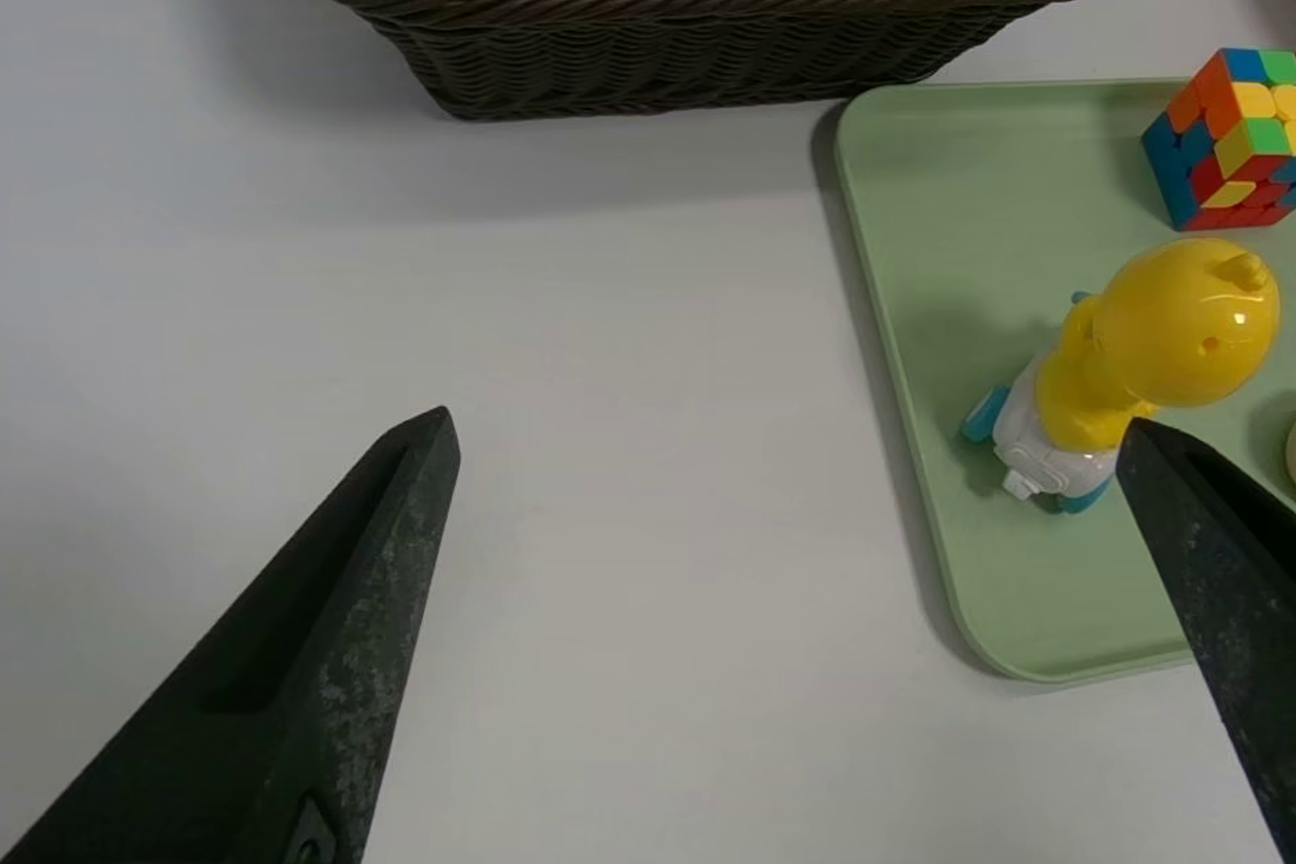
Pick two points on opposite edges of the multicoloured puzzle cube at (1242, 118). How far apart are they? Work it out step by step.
Actual span ≈ 8.4 cm
Endpoints: (1218, 51), (1280, 220)
Span in the image = √((1280 − 1218)² + (220 − 51)²) = 180 px
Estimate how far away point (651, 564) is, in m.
0.33
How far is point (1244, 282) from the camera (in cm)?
25.8
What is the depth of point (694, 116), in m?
0.40
